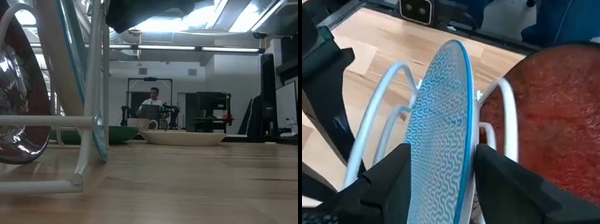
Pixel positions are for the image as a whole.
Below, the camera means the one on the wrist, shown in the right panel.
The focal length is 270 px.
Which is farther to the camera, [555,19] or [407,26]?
[555,19]

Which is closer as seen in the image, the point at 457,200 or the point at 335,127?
the point at 457,200

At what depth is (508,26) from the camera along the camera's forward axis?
45.74 inches

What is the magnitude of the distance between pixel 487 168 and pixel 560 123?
111mm

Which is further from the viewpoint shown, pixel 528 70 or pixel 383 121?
pixel 383 121

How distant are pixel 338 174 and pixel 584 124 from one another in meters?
0.251

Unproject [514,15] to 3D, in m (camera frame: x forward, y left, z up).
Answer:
(1.181, -0.265, 0.409)

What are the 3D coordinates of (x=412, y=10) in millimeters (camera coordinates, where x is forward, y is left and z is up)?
(341, 50, 132)

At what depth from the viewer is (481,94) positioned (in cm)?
32.7

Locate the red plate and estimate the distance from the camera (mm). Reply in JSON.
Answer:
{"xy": [572, 133], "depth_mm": 172}

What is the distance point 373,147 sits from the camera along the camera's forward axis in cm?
30.5

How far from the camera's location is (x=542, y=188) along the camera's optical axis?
0.071 metres

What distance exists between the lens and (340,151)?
13.9 centimetres

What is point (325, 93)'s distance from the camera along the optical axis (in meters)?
0.117

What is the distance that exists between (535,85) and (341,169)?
22.4 centimetres

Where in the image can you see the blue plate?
(443,142)

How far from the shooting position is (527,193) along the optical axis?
6.8cm

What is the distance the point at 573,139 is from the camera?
0.170 metres

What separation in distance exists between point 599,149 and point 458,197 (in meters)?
0.089
